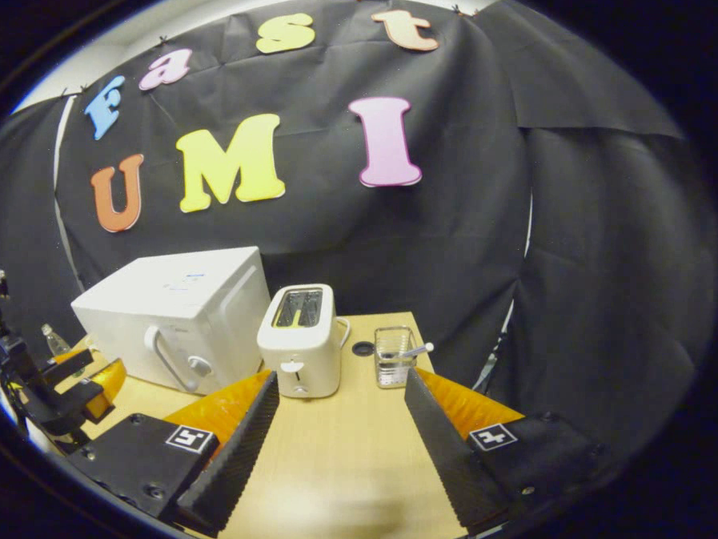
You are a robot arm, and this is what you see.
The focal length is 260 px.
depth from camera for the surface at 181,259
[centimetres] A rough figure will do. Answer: 53cm.
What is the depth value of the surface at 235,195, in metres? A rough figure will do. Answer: 0.67m.
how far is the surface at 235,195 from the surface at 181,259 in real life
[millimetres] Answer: 279mm.
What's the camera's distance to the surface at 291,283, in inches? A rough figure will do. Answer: 30in.
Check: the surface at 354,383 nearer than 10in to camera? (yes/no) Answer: No.
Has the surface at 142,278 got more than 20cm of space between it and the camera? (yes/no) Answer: Yes.
